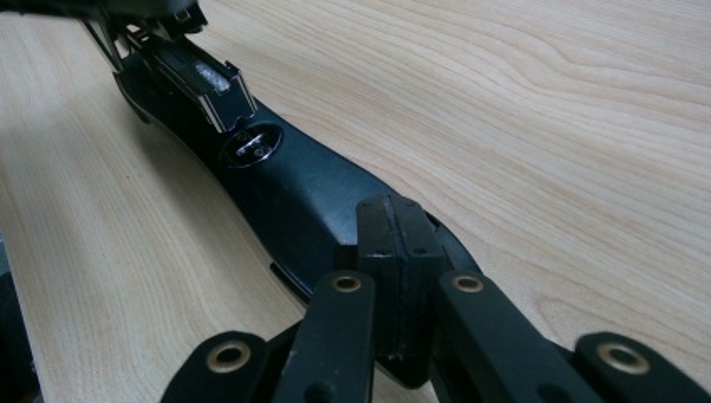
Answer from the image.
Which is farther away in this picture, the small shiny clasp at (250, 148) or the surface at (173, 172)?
The surface at (173, 172) is the more distant one.
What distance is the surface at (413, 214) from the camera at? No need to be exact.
About 83 mm.
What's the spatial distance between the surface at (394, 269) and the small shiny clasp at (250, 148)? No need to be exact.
104 mm or so.
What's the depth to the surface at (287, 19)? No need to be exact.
Roughly 252 mm from the viewpoint.
